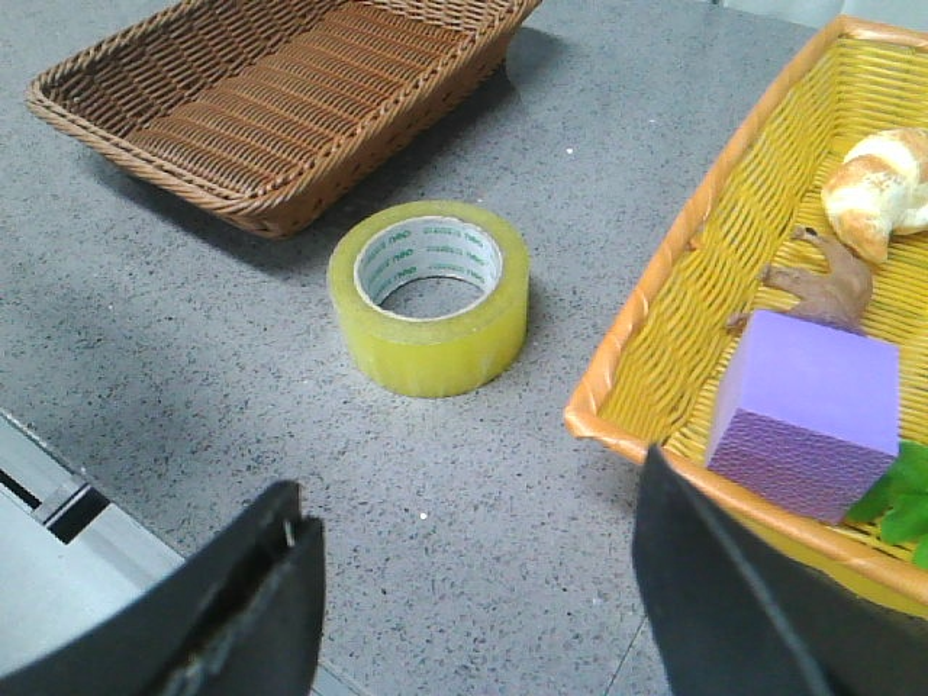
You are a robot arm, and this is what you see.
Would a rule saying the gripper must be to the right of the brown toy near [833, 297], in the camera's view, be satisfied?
no

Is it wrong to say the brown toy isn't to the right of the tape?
yes

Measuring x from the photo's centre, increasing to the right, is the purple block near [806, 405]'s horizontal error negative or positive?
positive

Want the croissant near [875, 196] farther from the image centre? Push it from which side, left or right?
left

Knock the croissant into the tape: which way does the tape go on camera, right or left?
left

